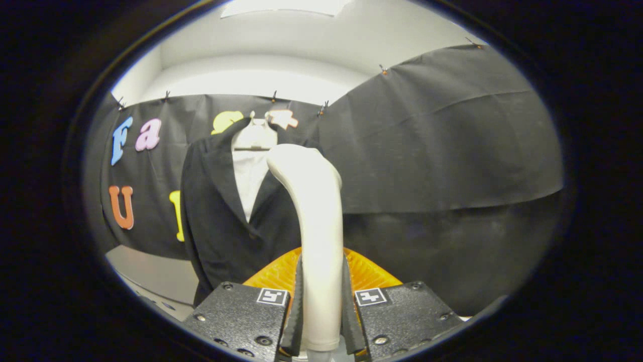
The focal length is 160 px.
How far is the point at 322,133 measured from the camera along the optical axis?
96.6cm

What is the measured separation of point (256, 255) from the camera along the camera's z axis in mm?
299

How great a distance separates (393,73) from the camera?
0.510 meters

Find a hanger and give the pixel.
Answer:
[252,136]

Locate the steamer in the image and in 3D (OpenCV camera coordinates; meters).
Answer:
[317,226], at (-0.006, 0.036, 0.115)

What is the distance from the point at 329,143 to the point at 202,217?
772mm

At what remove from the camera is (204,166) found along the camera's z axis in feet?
1.000

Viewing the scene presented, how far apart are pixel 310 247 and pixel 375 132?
63.2cm

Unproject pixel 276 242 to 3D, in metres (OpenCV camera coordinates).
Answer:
(-0.112, 0.151, 0.329)

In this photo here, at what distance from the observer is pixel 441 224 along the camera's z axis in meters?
0.389

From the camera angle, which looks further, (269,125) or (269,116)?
(269,116)

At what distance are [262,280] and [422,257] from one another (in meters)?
0.546

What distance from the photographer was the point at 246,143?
377 millimetres

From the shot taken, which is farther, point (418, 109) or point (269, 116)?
point (269, 116)

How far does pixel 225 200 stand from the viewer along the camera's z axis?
299 mm

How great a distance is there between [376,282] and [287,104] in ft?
3.619

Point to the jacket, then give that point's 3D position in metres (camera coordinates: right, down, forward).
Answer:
(226,216), at (-0.215, 0.082, 0.294)

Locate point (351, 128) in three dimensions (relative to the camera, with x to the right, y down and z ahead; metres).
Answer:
(0.125, -0.308, 0.753)

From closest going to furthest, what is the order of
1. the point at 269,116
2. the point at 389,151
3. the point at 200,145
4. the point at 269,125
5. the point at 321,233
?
the point at 321,233, the point at 200,145, the point at 269,125, the point at 389,151, the point at 269,116

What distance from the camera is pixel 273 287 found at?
0.073 metres
